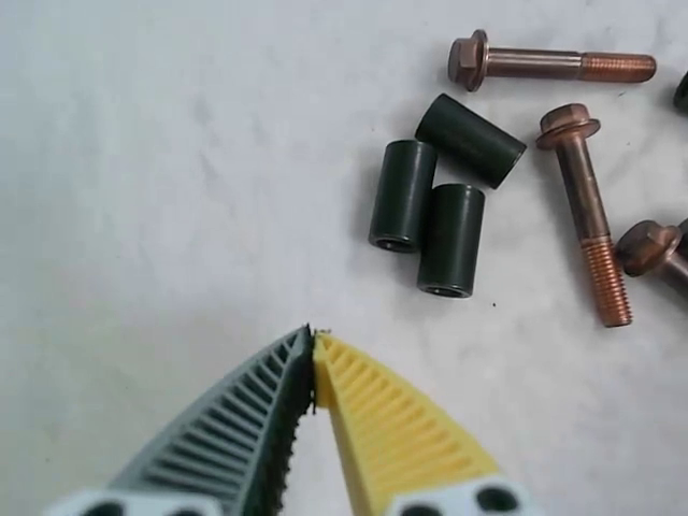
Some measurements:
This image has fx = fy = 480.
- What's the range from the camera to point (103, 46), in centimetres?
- Roughly 21.9 centimetres.
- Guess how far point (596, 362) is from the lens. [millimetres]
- It's roughly 167 millimetres from the lens.
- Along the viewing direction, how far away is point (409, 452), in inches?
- Approximately 3.6 inches.
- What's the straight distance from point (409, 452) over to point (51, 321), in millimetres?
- It comes to 160 millimetres.
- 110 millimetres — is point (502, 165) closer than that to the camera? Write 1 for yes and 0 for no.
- 0
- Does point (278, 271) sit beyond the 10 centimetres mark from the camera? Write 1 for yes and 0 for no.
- 1
